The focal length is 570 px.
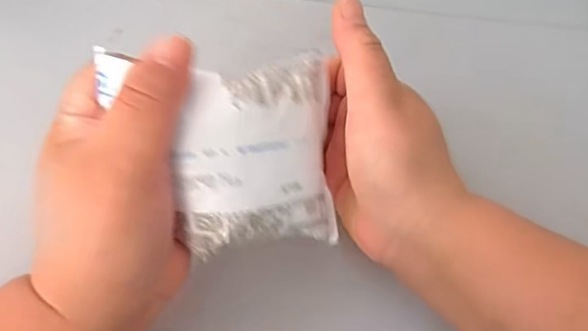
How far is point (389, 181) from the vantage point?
26.9 cm

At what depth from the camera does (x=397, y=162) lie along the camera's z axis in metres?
0.266

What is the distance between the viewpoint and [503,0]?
17.46 inches

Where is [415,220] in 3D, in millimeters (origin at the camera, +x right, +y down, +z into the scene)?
(59, 26, 269)

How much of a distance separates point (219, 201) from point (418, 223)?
0.305ft

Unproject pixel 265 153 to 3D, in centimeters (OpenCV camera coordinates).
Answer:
(-1.2, -0.6, 26.3)

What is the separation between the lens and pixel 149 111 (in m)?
0.233

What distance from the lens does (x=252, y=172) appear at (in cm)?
26.0

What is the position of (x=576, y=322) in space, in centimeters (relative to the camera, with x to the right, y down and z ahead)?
(12.5, 6.9, 24.3)

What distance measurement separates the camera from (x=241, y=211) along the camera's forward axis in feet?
0.860

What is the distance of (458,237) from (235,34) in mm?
216

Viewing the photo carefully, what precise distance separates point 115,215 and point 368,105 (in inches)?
4.78

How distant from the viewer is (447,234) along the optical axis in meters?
0.265

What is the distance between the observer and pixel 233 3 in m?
0.405

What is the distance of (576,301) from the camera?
0.246 meters

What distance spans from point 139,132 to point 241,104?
0.046 m
